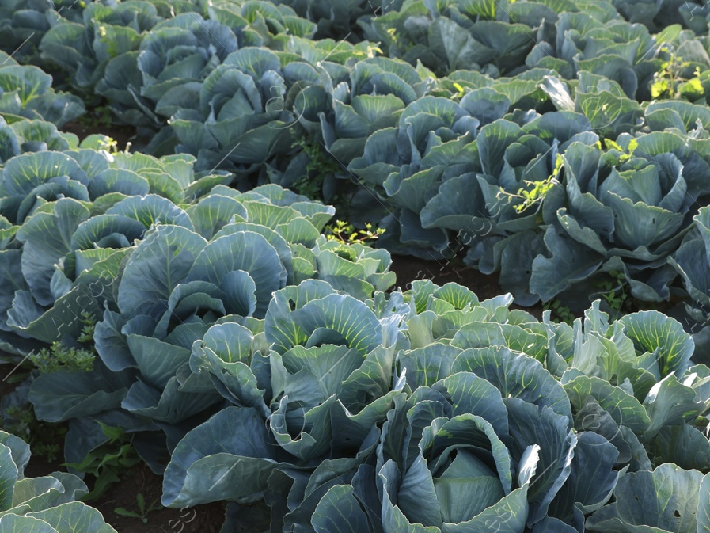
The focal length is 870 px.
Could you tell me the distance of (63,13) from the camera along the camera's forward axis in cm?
666

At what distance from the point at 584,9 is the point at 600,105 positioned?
1.74 metres

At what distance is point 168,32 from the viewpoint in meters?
5.53

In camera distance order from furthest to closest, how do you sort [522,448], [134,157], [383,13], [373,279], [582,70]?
[383,13] > [582,70] > [134,157] > [373,279] > [522,448]

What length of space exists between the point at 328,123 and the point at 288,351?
2.33m

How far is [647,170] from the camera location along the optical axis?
3.90m

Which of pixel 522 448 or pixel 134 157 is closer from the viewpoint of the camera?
pixel 522 448

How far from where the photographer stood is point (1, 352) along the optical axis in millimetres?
4098

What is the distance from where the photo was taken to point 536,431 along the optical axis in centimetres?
262

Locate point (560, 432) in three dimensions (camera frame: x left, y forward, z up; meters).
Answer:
(-0.62, 2.55, -0.50)

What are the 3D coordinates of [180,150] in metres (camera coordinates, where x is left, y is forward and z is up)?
(1.04, 5.30, 0.69)

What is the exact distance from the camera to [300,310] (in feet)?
9.60

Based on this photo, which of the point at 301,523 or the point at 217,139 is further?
the point at 217,139

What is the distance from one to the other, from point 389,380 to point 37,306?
159 cm

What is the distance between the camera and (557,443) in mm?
2565

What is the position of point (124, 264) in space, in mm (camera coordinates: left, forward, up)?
(839, 3280, 9)

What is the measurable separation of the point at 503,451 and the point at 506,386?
35cm

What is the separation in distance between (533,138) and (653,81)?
1414mm

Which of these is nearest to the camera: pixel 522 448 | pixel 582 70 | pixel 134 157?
pixel 522 448

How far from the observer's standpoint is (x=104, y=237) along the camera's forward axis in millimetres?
3482

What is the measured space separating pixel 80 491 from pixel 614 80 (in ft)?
12.6

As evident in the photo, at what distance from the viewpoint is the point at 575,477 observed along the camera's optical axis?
8.73 feet

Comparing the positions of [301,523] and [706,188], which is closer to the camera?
[301,523]
